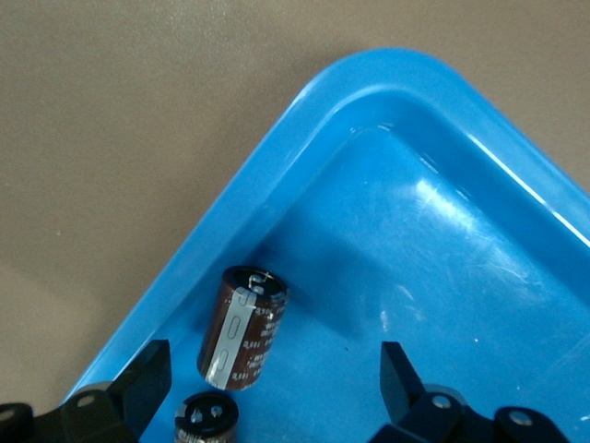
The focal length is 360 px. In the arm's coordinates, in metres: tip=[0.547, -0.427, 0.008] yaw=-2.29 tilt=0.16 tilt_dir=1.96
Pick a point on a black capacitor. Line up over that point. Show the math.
Black capacitor: at (206, 421)
Spot straight below the gripper: (278, 346)
Error right in the image ≈ -0.032 m
Error up in the image ≈ -0.030 m
Image right, in the arm's axes = (cos(yaw), sin(yaw)) = (cos(-2.29), sin(-2.29)) = (-0.659, -0.752)
Image up, in the arm's axes = (-sin(yaw), cos(yaw)) = (0.752, -0.659)
Move = error right × image right + error up × image up = -0.032 × (-0.659, -0.752) + (-0.030) × (0.752, -0.659) = (-0.001, 0.044) m
Goal = tip + move = (0.547, -0.427) + (-0.001, 0.044) = (0.546, -0.383) m
Distance to move = √((-0.001)² + 0.044²) = 0.044 m
Lined up to begin with (within 0.02 m)? 0.044 ≥ 0.02, so no
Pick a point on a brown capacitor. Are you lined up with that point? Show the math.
Brown capacitor: at (242, 328)
Spot straight below the gripper: (278, 346)
Error right in the image ≈ -0.010 m
Error up in the image ≈ 0.026 m
Image right, in the arm's axes = (cos(yaw), sin(yaw)) = (cos(-2.29), sin(-2.29)) = (-0.659, -0.752)
Image up, in the arm's axes = (-sin(yaw), cos(yaw)) = (0.752, -0.659)
Move = error right × image right + error up × image up = -0.010 × (-0.659, -0.752) + 0.026 × (0.752, -0.659) = (0.026, -0.010) m
Goal = tip + move = (0.547, -0.427) + (0.026, -0.010) = (0.573, -0.437) m
Distance to move = √(0.026² + (-0.010)²) = 0.028 m
Lined up (within 0.02 m)? 0.028 ≥ 0.02, so no
